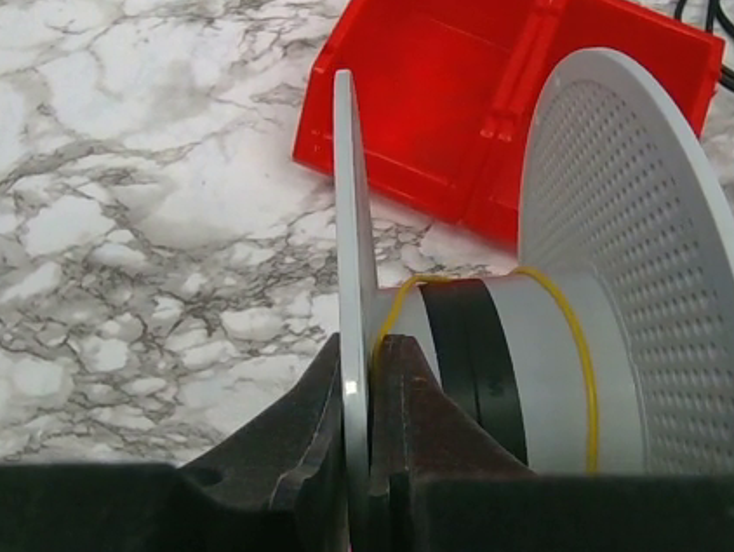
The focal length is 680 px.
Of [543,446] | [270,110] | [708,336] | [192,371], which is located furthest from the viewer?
[270,110]

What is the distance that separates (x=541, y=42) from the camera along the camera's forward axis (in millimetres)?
434

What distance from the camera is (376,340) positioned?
0.148 meters

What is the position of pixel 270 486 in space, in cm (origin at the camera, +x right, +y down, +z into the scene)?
(-1.0, 2.1, 7.0)

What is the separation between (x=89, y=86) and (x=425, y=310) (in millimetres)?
427

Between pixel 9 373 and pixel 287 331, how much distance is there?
0.175 m

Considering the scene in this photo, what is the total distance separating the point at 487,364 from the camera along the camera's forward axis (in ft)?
0.539

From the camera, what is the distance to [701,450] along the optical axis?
12.7 centimetres

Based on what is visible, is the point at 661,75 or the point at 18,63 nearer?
the point at 661,75

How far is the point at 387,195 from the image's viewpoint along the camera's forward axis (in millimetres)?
455

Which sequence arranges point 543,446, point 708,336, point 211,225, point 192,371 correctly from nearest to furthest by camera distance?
point 708,336 → point 543,446 → point 192,371 → point 211,225

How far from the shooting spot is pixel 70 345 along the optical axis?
445 mm

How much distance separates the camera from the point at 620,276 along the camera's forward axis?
164 millimetres

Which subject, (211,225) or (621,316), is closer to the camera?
(621,316)

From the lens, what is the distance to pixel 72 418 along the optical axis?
430mm

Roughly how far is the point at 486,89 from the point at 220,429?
0.308 metres

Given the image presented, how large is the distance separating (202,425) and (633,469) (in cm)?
32.3

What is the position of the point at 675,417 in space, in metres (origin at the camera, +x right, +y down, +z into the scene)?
(0.064, 0.029, 0.137)

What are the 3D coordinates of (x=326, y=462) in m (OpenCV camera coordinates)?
(-0.005, 0.022, 0.080)

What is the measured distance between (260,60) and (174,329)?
0.215m

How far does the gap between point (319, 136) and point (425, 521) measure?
1.404 feet

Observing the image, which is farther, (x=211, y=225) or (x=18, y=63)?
(x=18, y=63)

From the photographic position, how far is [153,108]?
0.504 m
